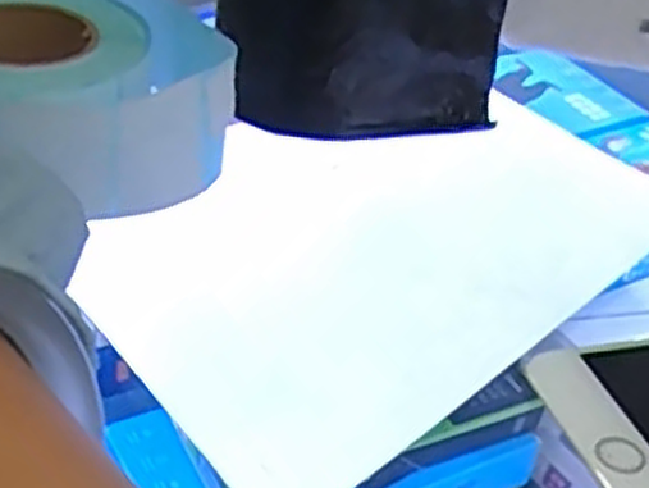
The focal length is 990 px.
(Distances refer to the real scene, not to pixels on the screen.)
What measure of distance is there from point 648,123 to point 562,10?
0.906 feet

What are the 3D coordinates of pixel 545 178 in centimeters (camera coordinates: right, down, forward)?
(11.2, -3.3, 50.5)

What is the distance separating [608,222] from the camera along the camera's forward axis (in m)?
0.525

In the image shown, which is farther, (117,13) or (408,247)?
(408,247)

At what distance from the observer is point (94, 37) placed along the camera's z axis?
0.292 meters

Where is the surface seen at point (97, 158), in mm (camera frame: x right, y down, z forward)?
(-62, -23, 266)

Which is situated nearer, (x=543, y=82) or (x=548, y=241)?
(x=548, y=241)

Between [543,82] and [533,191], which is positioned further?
[543,82]

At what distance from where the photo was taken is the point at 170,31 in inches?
11.68

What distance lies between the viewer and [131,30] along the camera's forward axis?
292 mm

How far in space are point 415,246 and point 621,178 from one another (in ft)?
0.416

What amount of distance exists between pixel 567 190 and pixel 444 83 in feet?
0.619

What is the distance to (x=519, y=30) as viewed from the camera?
410 mm

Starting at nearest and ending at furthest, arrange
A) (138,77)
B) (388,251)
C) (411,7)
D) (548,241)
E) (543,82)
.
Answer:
(138,77), (411,7), (388,251), (548,241), (543,82)

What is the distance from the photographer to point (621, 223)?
52.9cm

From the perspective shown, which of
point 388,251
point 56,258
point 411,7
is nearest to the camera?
point 56,258

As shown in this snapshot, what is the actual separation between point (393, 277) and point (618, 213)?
0.135 meters

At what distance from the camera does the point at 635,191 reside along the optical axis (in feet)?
1.738

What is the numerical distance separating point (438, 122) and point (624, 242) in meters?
0.220

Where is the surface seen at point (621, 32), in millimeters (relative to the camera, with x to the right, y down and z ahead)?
(122, -87, 408)

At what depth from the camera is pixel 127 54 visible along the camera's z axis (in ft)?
0.924

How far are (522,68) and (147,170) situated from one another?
0.470m

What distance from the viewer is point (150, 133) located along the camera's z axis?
27.5cm
